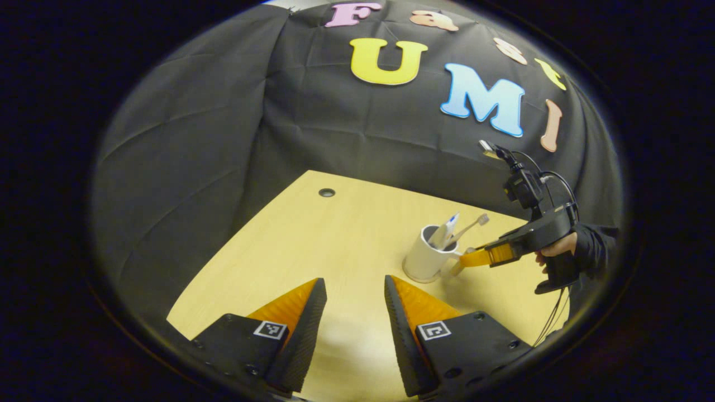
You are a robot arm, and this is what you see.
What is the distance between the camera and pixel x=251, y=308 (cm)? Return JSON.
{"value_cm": 23.4}
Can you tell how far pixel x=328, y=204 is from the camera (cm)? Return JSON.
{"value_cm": 56.8}
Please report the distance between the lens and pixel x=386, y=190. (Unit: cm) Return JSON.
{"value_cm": 72.7}
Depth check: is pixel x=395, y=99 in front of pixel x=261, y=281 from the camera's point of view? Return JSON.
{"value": false}
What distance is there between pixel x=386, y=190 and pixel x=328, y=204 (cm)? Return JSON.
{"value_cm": 27.6}
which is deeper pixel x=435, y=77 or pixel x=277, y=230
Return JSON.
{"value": "pixel x=435, y=77"}
